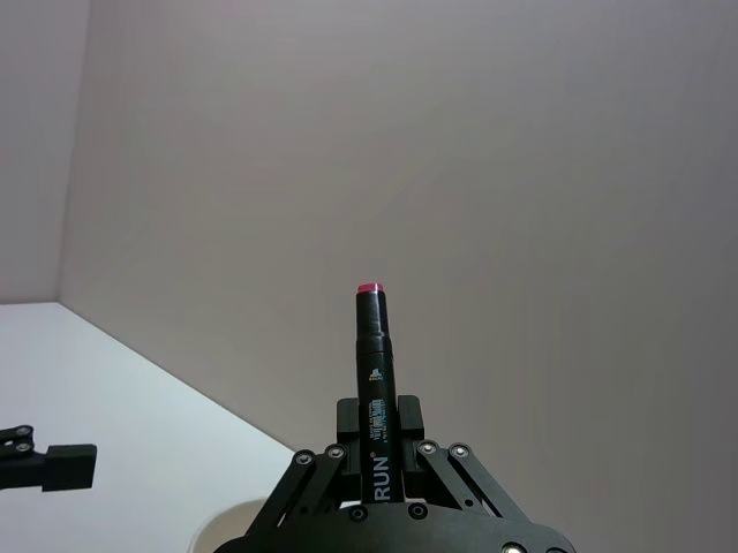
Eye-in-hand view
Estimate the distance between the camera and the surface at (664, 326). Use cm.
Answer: 32.5 centimetres
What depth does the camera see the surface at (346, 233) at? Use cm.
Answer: 46.0 centimetres
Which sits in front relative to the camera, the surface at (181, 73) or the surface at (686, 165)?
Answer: The surface at (686, 165)
